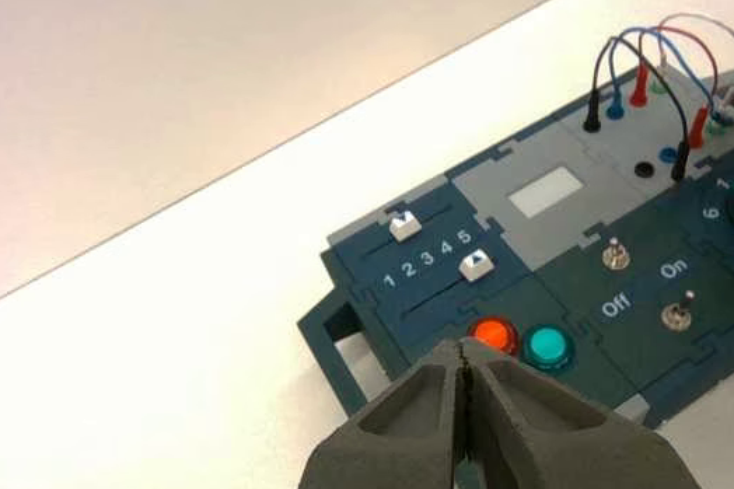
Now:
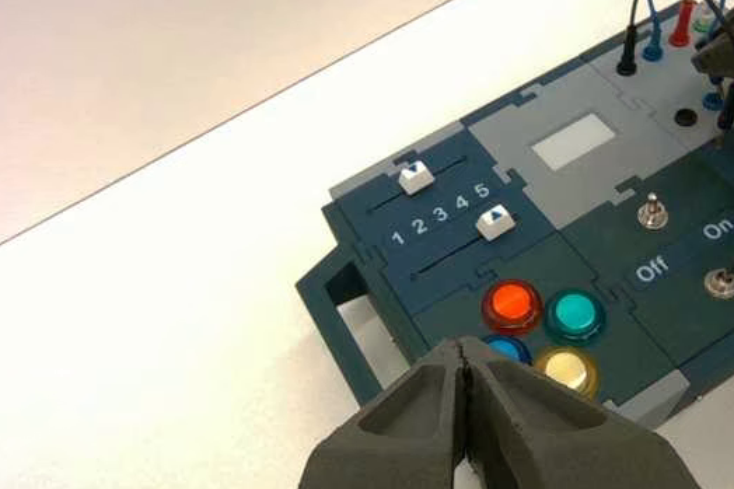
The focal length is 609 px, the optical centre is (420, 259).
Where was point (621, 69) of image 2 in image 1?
[587, 126]
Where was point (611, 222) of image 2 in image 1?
[579, 263]
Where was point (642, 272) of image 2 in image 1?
[607, 308]
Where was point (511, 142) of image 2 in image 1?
[490, 193]
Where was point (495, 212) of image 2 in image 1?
[475, 256]
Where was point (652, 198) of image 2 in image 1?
[614, 242]
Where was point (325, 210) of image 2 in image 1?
[323, 256]
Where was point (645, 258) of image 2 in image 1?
[609, 295]
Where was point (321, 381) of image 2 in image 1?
[321, 412]
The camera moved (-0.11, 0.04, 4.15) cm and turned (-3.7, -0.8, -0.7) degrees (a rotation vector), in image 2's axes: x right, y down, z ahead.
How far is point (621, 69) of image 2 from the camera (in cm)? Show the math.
Match in image 1: (587, 126)
Lens distortion: small
Corrected for the turn = (587, 126) rotated by (3.7, 0.8, 0.7) degrees = (601, 86)
Disparity in x = 601 − 621 = -20 px
Pixels from centre = 601 − 420 = 181 px
Depth = (focal length × move right − pixels from centre × move ahead) / disparity = (609 × (-0.11) − 181 × 4.15) / (-20) = (-66.99 − 751.15) / (-20) = -818.14 / (-20) = 40.9 cm
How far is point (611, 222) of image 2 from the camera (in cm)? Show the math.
Match in image 1: (579, 263)
Lens distortion: small
Corrected for the turn = (579, 263) rotated by (3.7, 0.8, 0.7) degrees = (589, 226)
Disparity in x = 589 − 611 = -22 px
Pixels from centre = 589 − 420 = 169 px
Depth = (focal length × move right − pixels from centre × move ahead) / disparity = (609 × (-0.11) − 169 × 4.15) / (-22) = (-66.99 − 701.35) / (-22) = -768.34 / (-22) = 34.9 cm
